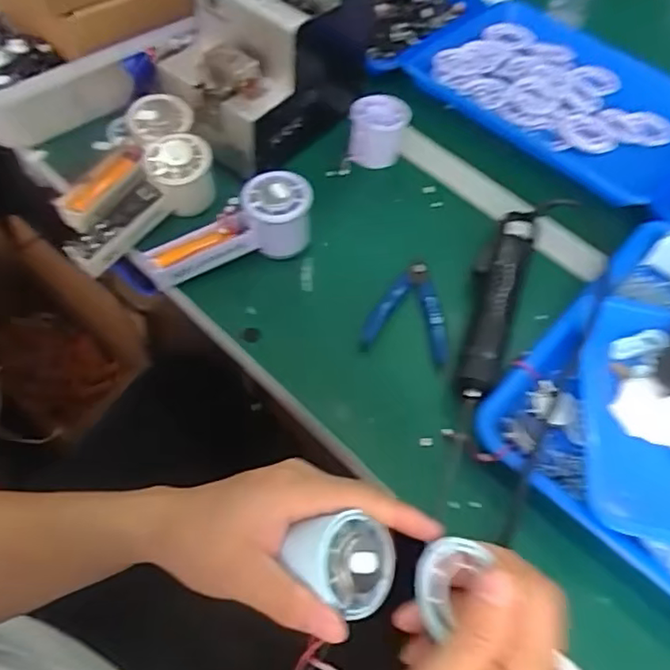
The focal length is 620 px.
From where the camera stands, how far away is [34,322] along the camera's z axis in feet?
4.356

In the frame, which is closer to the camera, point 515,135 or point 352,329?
point 352,329

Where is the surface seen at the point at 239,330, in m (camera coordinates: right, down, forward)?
(-0.081, -0.004, 0.526)

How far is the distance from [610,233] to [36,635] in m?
0.666

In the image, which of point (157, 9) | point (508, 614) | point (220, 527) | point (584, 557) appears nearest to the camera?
point (508, 614)

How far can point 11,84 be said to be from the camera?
62.5 cm

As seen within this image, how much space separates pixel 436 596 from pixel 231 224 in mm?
348

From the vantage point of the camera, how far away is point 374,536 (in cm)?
34.5

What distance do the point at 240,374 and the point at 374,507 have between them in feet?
1.366

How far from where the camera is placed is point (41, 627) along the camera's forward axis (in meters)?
0.504

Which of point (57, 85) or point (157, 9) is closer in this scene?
point (57, 85)

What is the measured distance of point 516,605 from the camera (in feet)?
0.953

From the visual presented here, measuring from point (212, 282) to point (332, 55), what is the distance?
1.069ft

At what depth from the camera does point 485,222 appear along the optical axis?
0.627 metres

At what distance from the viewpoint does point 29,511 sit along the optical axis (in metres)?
0.417

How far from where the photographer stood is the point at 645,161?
0.717 meters

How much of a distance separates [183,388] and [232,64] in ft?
1.239

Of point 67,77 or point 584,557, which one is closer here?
point 584,557

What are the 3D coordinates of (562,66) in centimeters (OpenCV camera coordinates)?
(29.4, -34.7, 79.9)

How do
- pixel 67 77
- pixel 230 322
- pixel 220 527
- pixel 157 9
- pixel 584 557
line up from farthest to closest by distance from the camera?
pixel 157 9, pixel 67 77, pixel 230 322, pixel 584 557, pixel 220 527

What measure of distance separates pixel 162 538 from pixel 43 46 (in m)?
0.522

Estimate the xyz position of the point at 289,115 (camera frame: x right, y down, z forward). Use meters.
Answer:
(-0.045, -0.216, 0.607)

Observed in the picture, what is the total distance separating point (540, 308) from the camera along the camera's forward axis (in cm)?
57.5
